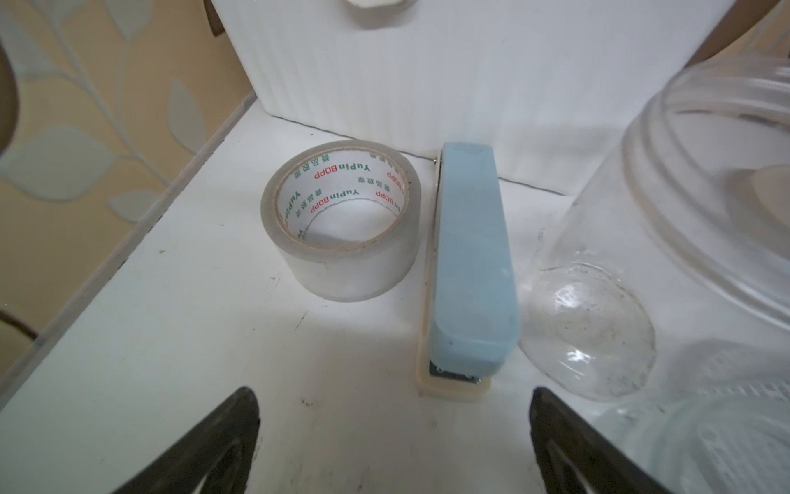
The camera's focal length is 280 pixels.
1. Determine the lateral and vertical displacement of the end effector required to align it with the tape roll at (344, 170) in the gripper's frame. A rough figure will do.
Left: 4 centimeters; up: 4 centimeters.
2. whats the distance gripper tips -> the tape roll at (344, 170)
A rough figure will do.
15 centimeters.
